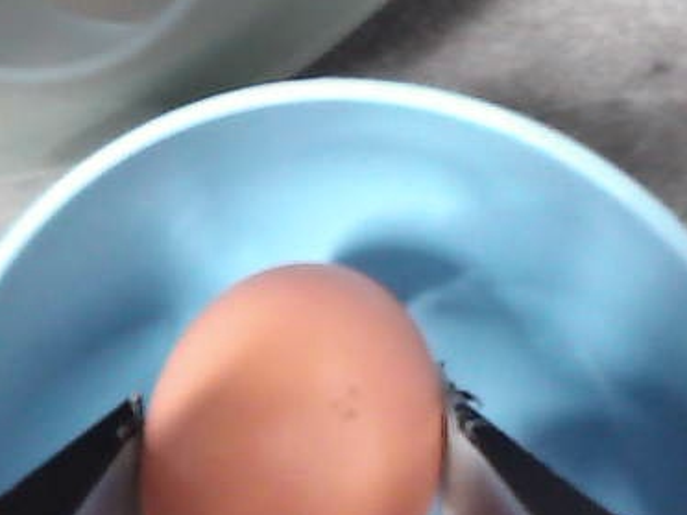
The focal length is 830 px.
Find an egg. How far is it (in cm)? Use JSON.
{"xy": [292, 427], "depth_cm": 10.5}
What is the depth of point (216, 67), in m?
0.12
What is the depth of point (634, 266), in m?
0.12
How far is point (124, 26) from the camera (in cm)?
10.8
